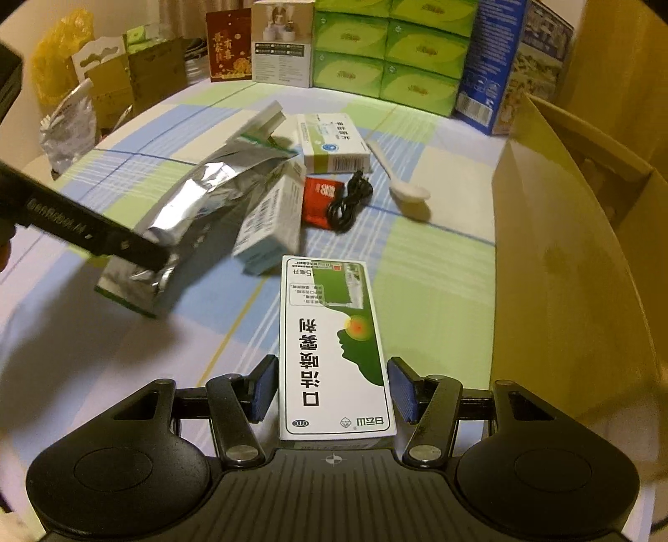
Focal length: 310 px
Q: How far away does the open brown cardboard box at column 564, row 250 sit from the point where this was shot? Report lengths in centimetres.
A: Depth: 12.6 cm.
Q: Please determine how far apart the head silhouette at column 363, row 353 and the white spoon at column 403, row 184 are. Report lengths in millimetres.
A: It's about 219 mm.
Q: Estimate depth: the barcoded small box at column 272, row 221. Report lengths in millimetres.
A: It's about 210 mm away.
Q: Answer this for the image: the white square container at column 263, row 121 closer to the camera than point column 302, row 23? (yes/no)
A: yes
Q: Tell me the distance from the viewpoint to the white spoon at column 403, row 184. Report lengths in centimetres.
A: Depth: 29.7 cm.
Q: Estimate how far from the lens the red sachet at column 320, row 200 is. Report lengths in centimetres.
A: 26.6 cm, roughly.
